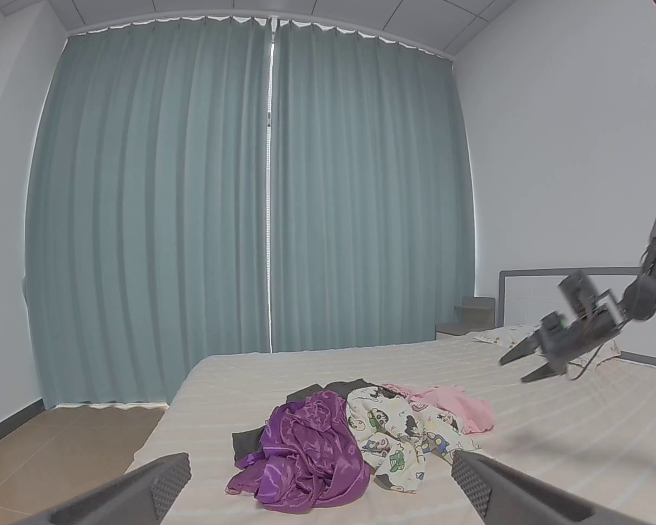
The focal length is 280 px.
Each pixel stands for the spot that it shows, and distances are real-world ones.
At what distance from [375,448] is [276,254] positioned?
1431 mm

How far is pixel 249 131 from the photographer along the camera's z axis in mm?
1772

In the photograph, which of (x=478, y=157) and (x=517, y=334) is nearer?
(x=517, y=334)

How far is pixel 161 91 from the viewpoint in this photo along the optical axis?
1.64 m

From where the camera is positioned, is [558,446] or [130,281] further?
[130,281]

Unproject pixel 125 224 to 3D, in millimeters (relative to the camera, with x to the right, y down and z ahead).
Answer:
(-1245, -284, 1517)

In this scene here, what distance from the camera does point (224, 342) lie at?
1.60 meters

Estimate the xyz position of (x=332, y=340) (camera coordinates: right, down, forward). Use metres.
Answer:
(0.032, 0.513, 1.799)

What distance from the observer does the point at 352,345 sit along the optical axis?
5.989ft

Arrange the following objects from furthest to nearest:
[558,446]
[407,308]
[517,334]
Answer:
[407,308], [517,334], [558,446]

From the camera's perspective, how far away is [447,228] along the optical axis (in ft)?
7.01

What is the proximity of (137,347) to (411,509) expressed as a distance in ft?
5.81

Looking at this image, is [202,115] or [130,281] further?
[202,115]

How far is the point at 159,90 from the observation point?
163.6 cm

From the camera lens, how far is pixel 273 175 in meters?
1.78

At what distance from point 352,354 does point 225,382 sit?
66.4 centimetres

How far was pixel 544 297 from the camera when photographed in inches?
59.03

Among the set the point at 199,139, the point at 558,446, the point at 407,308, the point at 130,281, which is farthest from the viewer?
the point at 407,308

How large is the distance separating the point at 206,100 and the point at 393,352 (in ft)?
6.48

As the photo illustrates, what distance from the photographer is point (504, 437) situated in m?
0.48

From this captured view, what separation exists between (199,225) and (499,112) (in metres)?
2.29

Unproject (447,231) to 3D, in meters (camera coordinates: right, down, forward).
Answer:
(0.936, -0.265, 2.137)

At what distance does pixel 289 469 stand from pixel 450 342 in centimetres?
142.4
